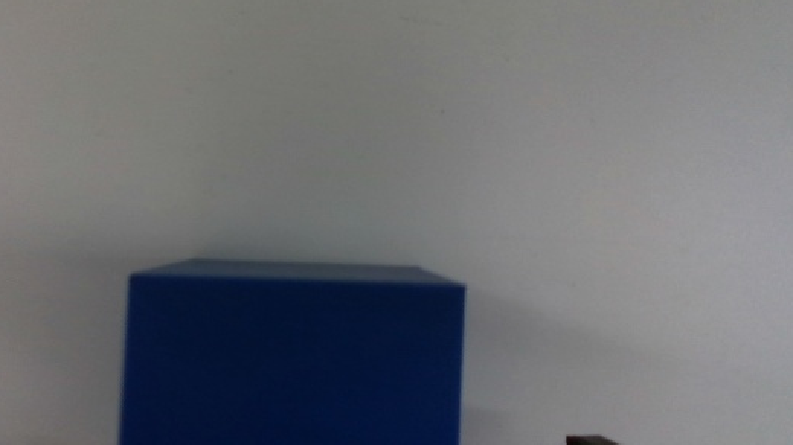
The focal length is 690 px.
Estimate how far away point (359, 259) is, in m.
0.16
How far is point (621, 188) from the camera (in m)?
0.16
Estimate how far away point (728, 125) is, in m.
0.16
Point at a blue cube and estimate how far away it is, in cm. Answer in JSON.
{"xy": [293, 384], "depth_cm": 12.2}
